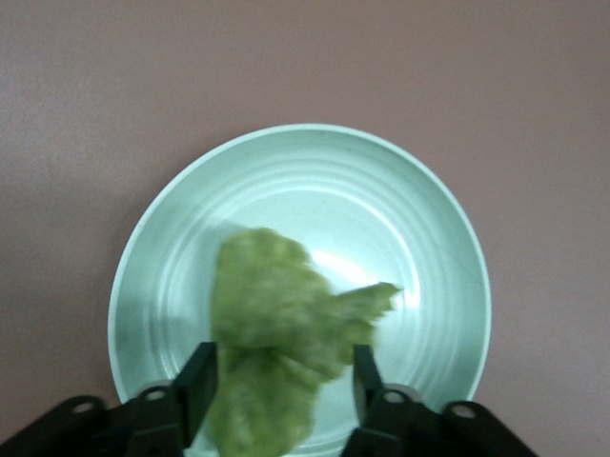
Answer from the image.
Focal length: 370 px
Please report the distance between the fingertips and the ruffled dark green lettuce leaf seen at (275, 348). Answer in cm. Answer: The gap between the jaw tips and the ruffled dark green lettuce leaf seen at (275, 348) is about 2.1 cm.
